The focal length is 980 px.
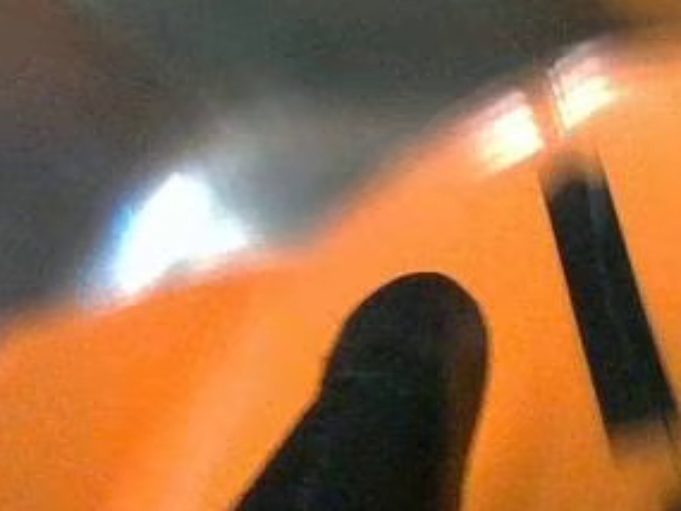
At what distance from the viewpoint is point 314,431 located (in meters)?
0.07

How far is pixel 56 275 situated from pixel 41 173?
0.109 feet

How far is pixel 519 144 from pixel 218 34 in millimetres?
109

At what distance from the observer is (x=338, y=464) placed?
0.231 feet

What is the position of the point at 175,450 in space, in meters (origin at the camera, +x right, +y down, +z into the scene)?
(-0.040, 0.049, 0.250)

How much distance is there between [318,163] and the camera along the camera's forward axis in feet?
1.08

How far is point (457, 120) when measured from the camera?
30.5 cm

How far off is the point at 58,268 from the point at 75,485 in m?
0.10

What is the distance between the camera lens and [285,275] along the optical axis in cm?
27.0

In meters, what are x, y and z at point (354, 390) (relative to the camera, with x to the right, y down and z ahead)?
(0.001, 0.011, 0.079)

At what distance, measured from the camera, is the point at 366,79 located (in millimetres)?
320

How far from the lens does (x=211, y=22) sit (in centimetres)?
31.6

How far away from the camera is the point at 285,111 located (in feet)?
1.09

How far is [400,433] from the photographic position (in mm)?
73

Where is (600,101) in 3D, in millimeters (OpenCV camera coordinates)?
(75, -44, 268)

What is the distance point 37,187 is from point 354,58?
0.354ft
